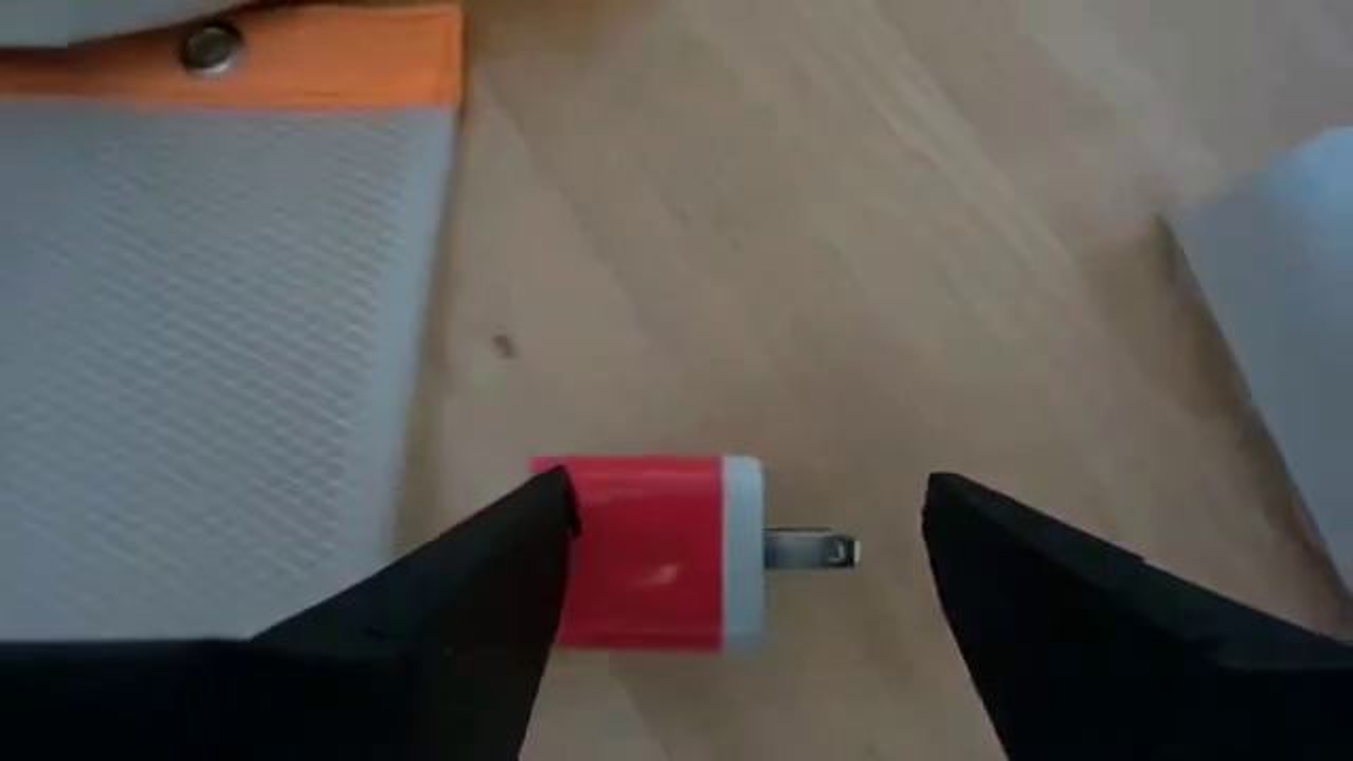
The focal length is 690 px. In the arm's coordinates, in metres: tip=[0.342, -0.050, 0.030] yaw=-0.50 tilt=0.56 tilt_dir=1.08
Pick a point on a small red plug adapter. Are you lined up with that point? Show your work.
Small red plug adapter: pixel (643, 552)
Where the gripper would land: (744, 501)
Offset right in the picture ≈ -0.016 m
Offset up in the picture ≈ -0.008 m
Picture right, in the arm's axes = (cos(yaw), sin(yaw)) = (cos(-0.50), sin(-0.50)) = (0.878, -0.479)
Picture up, in the arm's axes = (-sin(yaw), cos(yaw)) = (0.479, 0.878)
Move = offset right · picture right + offset up · picture up = -0.016 · (0.878, -0.479) + (-0.008) · (0.479, 0.878) = (-0.018, 0.001) m
Goal = tip + move = (0.342, -0.050) + (-0.018, 0.001) = (0.324, -0.049) m
Length of the move = √((-0.018)² + 0.001²) = 0.018 m
Lined up (within 0.02 m)? 0.018 < 0.02, so yes
